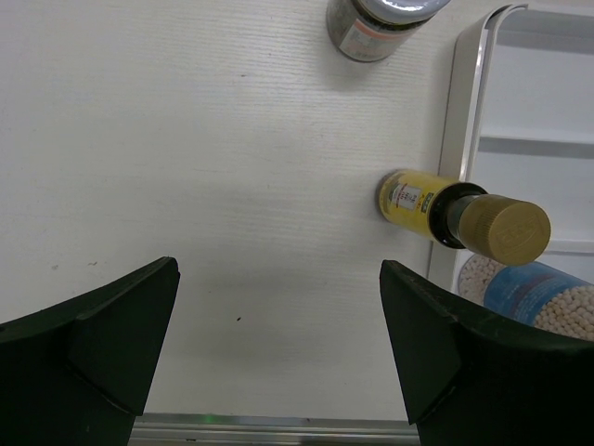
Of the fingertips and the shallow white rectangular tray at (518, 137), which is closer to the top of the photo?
The shallow white rectangular tray at (518, 137)
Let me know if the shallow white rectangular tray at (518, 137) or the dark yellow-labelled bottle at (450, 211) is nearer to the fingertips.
The dark yellow-labelled bottle
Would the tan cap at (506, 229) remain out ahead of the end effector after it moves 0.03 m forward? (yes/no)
No
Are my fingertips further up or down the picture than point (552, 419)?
Up
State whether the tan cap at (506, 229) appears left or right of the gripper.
Right
